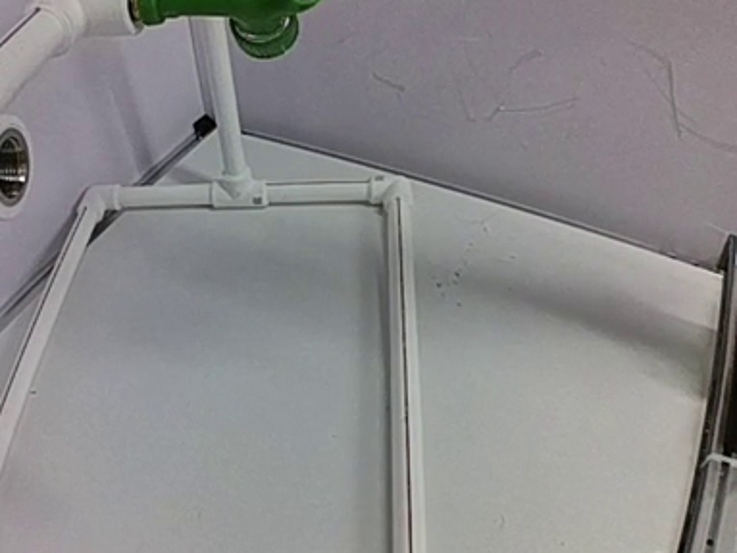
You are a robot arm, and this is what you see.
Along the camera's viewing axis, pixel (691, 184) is 66.7 centimeters out.
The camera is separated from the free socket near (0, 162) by 19.7 centimeters.
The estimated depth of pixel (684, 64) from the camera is 59.1 centimeters.
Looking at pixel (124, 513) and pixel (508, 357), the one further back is pixel (508, 357).
